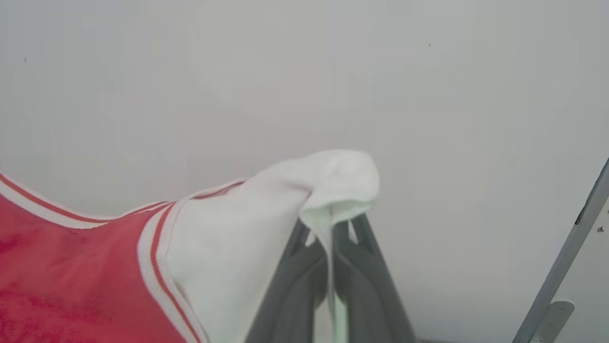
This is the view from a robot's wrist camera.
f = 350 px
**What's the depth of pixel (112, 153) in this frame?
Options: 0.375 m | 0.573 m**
0.573 m

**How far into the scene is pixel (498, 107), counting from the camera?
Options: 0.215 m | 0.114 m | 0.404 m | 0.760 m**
0.404 m

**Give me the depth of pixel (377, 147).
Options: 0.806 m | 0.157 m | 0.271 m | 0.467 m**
0.467 m

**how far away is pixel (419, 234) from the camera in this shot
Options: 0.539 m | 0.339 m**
0.539 m

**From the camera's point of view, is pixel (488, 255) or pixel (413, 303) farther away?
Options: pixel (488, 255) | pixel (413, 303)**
pixel (413, 303)

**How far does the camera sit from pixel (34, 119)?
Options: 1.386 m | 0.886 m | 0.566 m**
0.566 m

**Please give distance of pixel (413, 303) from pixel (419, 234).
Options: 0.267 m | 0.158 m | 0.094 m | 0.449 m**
0.158 m

